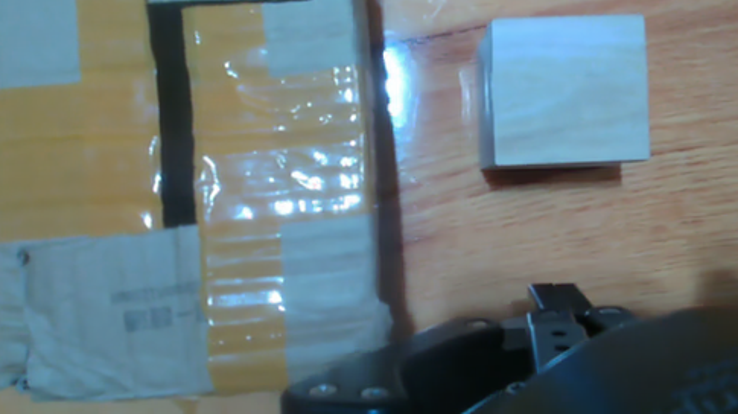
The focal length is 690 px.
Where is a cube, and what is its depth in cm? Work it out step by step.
Position in the image: (560, 63)
Edge pixels: (561, 16), (565, 165)
Size in the image = √((565 - 561)² + (165 - 16)²) = 149 px
True size ≈ 5.8 cm
Distance = focal length × true size / size in the image = 690 × 5.8 / 149 = 26.9 cm
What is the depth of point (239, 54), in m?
0.208
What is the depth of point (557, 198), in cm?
32.4
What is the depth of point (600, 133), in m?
0.267
